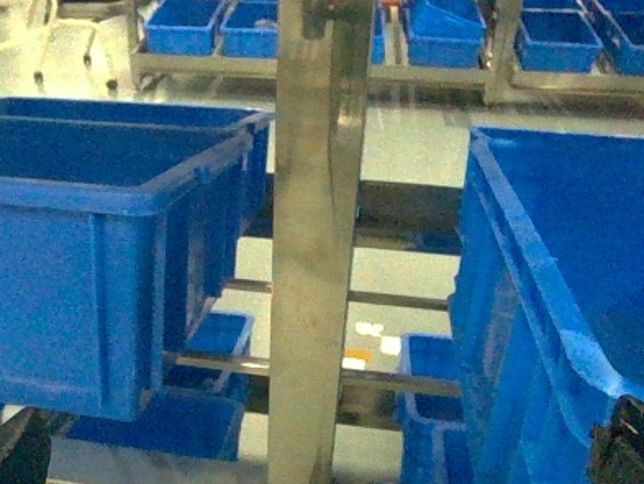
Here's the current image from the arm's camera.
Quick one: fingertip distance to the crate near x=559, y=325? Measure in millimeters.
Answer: about 216 millimeters
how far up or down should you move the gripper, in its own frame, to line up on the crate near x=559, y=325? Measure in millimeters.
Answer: 90 millimeters down
